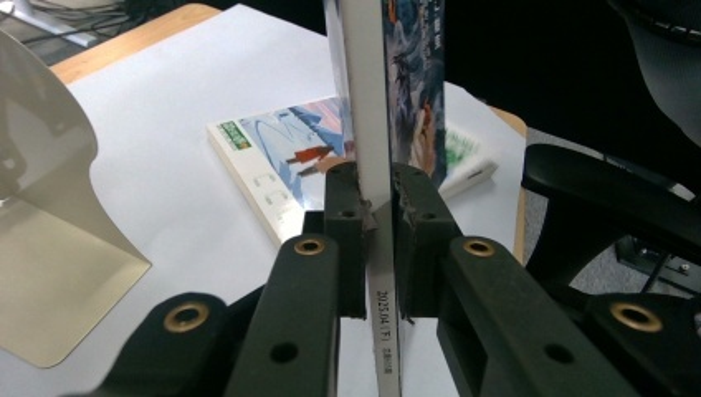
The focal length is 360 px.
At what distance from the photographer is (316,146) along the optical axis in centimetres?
37.2

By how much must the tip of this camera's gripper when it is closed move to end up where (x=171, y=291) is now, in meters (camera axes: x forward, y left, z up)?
(0.155, 0.137, -0.074)

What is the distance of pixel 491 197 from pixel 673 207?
0.227 m

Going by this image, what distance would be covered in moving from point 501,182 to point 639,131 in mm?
1111

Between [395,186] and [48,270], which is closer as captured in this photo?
[395,186]

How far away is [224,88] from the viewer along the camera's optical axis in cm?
43.8

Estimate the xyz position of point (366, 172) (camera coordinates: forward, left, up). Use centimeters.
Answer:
(9.3, -0.4, 0.7)

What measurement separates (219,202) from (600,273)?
1.418m

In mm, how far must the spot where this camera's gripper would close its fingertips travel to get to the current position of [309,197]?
220

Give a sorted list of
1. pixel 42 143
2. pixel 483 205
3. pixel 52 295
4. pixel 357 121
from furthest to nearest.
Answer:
1. pixel 483 205
2. pixel 52 295
3. pixel 42 143
4. pixel 357 121

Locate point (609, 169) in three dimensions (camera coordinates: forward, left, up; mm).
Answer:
(448, -326, 36)

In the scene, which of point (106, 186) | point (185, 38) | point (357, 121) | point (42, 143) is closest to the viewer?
point (357, 121)

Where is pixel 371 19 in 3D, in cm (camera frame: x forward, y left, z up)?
(7.6, -0.5, 3.8)

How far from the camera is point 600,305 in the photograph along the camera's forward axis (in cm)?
6.4

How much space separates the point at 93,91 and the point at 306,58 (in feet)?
0.882

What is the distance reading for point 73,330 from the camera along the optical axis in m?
0.235

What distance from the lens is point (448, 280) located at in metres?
0.078

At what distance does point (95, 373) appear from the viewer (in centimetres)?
22.2

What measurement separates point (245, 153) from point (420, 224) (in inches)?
11.45

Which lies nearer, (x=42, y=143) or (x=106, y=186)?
(x=42, y=143)

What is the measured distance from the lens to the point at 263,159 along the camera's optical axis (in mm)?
344

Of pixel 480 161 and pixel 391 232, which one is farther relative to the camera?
pixel 480 161

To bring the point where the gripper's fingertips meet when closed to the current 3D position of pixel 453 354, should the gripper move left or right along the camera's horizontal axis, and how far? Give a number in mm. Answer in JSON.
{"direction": "right", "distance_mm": 18}

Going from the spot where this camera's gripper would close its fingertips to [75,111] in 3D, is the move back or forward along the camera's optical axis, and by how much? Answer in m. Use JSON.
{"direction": "forward", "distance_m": 0.066}

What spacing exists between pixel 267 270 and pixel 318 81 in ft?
0.958

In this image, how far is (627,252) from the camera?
1.329m

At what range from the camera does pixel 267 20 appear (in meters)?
0.576
